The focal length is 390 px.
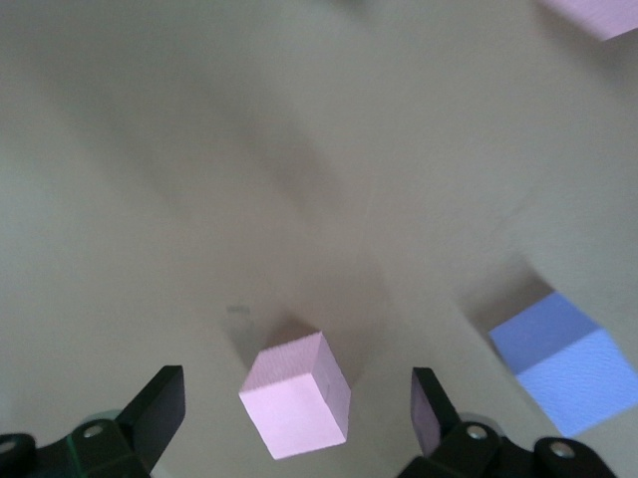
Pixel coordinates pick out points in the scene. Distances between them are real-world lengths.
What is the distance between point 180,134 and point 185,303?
0.139 m

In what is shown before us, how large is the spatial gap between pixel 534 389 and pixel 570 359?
0.100 feet

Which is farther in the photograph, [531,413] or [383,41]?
[531,413]

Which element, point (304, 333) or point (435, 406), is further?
point (304, 333)

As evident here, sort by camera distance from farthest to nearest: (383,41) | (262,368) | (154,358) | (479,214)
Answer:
(154,358)
(262,368)
(479,214)
(383,41)

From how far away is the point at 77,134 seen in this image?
298 mm

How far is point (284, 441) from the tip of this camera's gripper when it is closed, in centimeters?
14.4

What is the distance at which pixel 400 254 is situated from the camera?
11.64 inches

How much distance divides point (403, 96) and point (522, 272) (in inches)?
6.21

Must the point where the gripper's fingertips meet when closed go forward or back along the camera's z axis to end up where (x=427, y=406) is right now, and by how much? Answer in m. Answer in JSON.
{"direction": "back", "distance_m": 0.038}

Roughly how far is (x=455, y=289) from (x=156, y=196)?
245 mm

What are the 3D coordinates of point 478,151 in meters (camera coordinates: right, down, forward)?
(0.109, -0.064, 0.268)

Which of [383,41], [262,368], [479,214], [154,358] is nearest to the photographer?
[383,41]

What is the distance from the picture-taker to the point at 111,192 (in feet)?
1.011

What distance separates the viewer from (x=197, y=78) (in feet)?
0.904

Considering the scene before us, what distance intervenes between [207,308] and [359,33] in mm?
241

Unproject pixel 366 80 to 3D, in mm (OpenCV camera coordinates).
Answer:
(30, -112, 263)

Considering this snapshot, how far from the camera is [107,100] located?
0.288 m

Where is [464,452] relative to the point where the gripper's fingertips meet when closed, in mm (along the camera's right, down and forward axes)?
(46, -10, -68)

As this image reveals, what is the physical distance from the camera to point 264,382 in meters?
0.277

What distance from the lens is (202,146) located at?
28.9 centimetres

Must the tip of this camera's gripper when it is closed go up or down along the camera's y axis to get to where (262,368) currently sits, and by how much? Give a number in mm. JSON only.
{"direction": "down", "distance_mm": 36}

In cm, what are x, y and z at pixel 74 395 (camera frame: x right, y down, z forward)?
(-24.1, 14.8, 37.2)

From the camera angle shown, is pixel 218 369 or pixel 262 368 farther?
pixel 218 369

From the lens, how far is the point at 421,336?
31.3 centimetres

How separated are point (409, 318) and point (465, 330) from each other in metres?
0.045

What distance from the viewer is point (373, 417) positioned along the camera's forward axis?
34.1 cm
